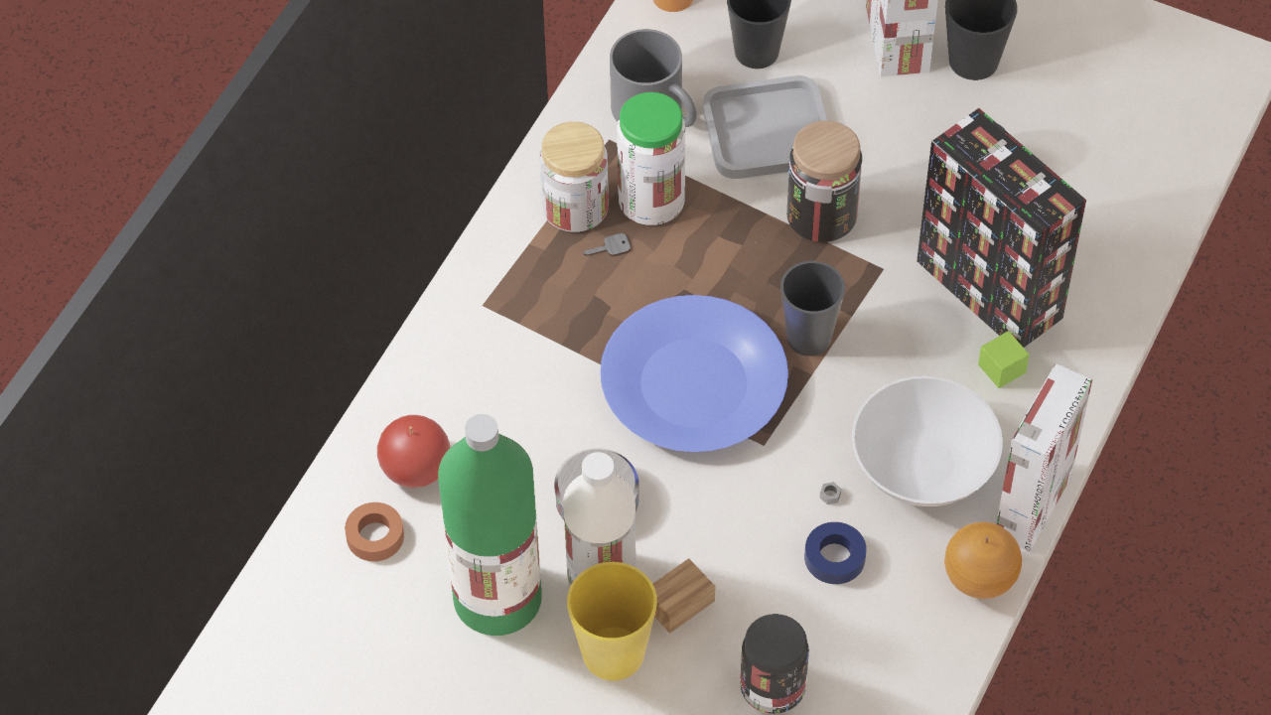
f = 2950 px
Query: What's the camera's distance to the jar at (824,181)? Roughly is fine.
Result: 3.1 m
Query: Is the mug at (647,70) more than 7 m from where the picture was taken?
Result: nope
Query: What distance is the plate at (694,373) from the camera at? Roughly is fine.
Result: 3.1 m
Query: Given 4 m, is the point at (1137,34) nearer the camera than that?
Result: yep
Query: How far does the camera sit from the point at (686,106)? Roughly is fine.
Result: 3.2 m
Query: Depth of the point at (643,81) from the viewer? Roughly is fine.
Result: 3.3 m
